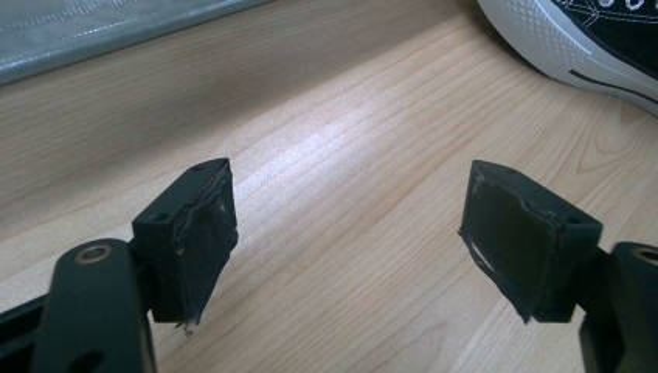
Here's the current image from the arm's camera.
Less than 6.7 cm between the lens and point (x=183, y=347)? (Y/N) N
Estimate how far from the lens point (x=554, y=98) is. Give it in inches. 9.1
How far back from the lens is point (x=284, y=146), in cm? 16.3
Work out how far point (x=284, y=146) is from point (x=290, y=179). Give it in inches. 0.7
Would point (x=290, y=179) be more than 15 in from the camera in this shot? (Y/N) N
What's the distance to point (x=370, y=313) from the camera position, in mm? 143
